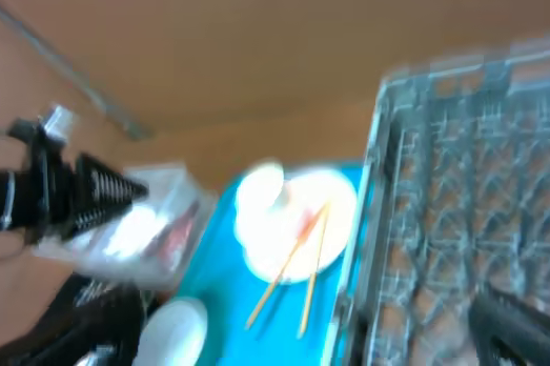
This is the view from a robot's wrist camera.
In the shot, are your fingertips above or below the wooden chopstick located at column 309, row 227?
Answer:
below
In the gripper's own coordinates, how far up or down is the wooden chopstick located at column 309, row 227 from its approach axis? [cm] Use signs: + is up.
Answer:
-20.2
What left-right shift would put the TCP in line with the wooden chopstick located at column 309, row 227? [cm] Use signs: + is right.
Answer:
0.4
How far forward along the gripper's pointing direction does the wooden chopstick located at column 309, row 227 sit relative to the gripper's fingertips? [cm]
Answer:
34.5
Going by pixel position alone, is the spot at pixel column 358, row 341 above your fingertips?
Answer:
no
